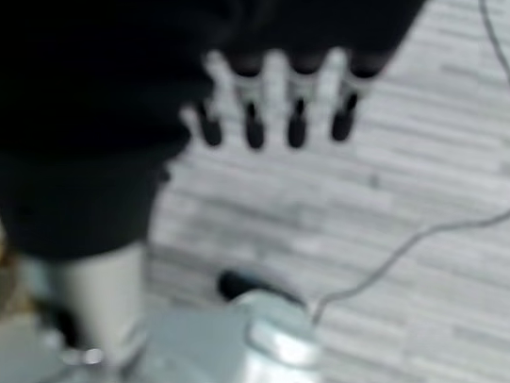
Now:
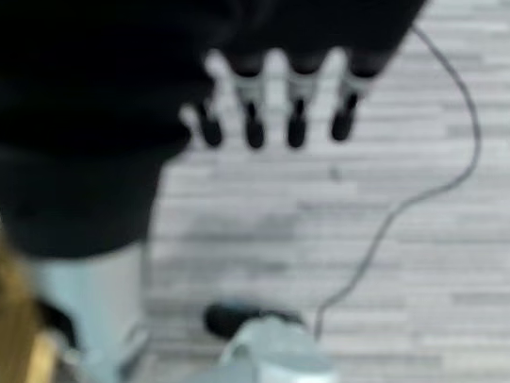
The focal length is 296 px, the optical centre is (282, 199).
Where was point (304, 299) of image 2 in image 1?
[311, 289]
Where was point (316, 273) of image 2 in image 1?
[329, 269]
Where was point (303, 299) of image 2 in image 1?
[309, 288]
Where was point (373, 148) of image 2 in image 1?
[419, 165]
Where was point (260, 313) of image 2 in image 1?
[269, 289]
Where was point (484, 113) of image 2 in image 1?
out of view
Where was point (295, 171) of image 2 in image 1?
[336, 167]
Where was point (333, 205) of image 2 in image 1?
[363, 210]
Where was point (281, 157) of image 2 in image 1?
[326, 150]
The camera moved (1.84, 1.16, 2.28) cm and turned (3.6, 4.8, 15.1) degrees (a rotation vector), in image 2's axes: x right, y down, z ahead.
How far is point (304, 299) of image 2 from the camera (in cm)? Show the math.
Same point in image 1: (311, 289)
Lens distortion: small
Without the rotation = (311, 289) rotated by (-3.6, -4.8, -15.1) degrees = (312, 301)
Parallax in x = 312 − 304 = 8 px, too small to triangulate
Depth ≈ 56.5 cm
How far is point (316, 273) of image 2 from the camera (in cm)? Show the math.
Same point in image 1: (329, 269)
Lens distortion: small
Without the rotation = (329, 269) rotated by (-3.6, -4.8, -15.1) degrees = (324, 276)
Parallax in x = 324 − 316 = 8 px, too small to triangulate
Depth ≈ 58.1 cm
